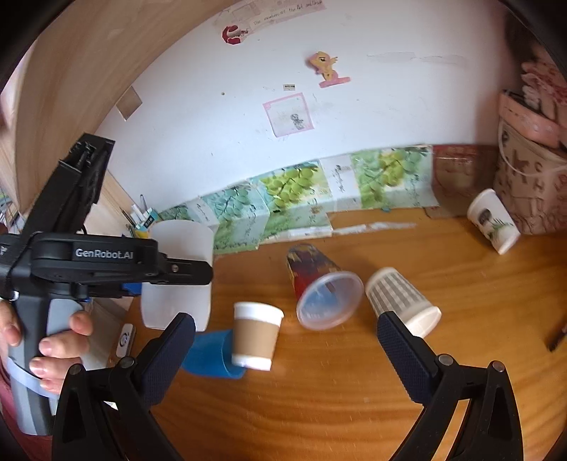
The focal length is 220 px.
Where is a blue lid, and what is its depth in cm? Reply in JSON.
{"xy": [209, 354], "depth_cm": 26.2}
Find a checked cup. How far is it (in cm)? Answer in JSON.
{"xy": [404, 301], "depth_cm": 20.6}
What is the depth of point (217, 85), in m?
0.29
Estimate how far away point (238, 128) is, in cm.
35.7
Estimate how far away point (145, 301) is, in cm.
14.9
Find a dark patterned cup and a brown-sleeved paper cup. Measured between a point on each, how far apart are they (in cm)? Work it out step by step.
Dark patterned cup: at (304, 266), depth ≈ 28.3 cm
Brown-sleeved paper cup: at (255, 335), depth ≈ 26.2 cm
Difference in the image plane ≈ 10.8 cm
Depth difference = 28.3 - 26.2 = 2.1 cm
Straight-line distance = √(difference in the image plane² + depth difference²) = √(10.8² + 2.1²) = 11.0 cm
